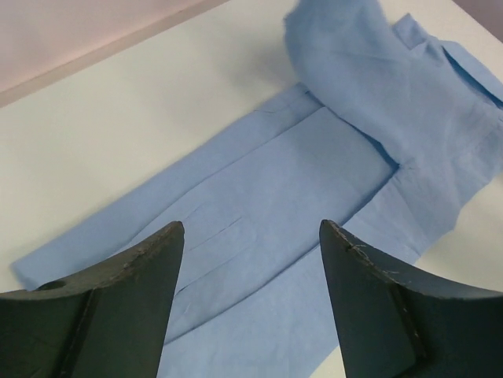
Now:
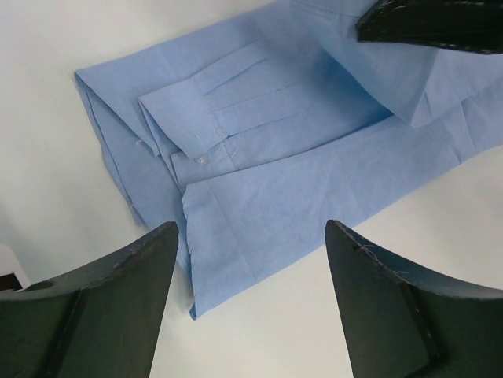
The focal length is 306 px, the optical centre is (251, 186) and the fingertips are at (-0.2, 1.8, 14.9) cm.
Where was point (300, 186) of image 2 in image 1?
[262, 327]
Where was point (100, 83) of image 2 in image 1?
[38, 270]
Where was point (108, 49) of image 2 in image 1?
[45, 230]
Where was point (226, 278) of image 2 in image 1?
out of view
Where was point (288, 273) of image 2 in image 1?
out of view
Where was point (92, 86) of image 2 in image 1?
[29, 276]
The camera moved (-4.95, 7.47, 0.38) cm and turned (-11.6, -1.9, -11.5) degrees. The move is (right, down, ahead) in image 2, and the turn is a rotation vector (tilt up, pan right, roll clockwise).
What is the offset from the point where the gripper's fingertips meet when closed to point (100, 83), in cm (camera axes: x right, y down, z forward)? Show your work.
Match in image 1: (38, 270)
Lens distortion: small
With the camera's turn undone = (38, 270) rotated by (11.6, 1.9, 11.5) degrees = (51, 165)
Shift in y = 165 − 83 = 82 px
Pixels from centre = 165 − 186 = -21 px
Depth = (focal length × move down − pixels from centre × move ahead) ÷ shift = (306 × 7.47 − (-21) × 0.38) ÷ 82 = (2285.82 − (-7.98)) ÷ 82 = 2293.8 ÷ 82 = 28.0 cm
Right of the camera = (x − centre x) × depth ÷ focal length = (100 − 251) × 28.0 ÷ 306 = -13.8 cm
Down from the camera = (y − centre y) × depth ÷ focal length = (83 − 186) × 28.0 ÷ 306 = -9.4 cm
From the fingertips = (right, down, depth) − fingertips = (-13.8, -9.4, 28.0) − (-0.2, 1.8, 14.9) = (-13.6, -11.2, 13.1) cm
Between the fingers? no
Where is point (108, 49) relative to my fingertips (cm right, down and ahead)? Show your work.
Match in image 1: (45, 230)
Lens distortion: small
With the camera's turn undone = (45, 230) rotated by (11.6, 1.9, 11.5) degrees = (60, 128)
Shift in y = 128 − 49 = 79 px
Pixels from centre = 128 − 186 = -58 px
Depth = (focal length × move down − pixels from centre × move ahead) ÷ shift = (306 × 7.47 − (-58) × 0.38) ÷ 79 = (2285.82 − (-22.04)) ÷ 79 = 2307.86 ÷ 79 = 29.2 cm
Right of the camera ≈ -13.8 cm
Down from the camera ≈ -13.1 cm
From the fingertips = (right, down, depth) − fingertips = (-13.8, -13.1, 29.2) − (-0.2, 1.8, 14.9) = (-13.6, -14.9, 14.3) cm
Between the fingers? no
